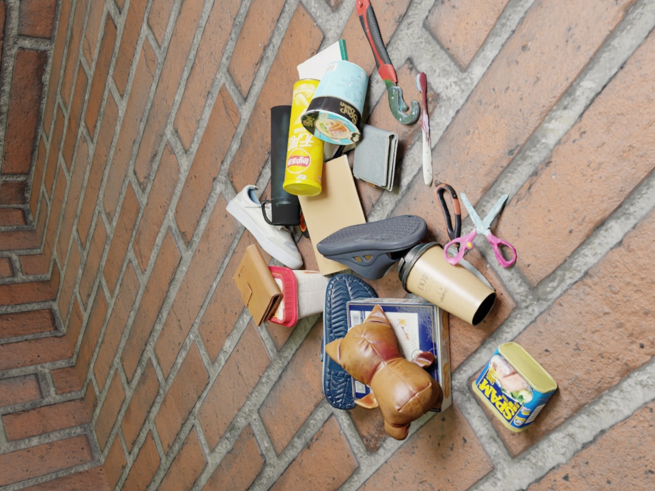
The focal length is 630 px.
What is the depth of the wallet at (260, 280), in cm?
124.1
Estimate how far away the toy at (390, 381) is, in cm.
100.4
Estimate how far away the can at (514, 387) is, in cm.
91.0
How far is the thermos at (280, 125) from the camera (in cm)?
129.7
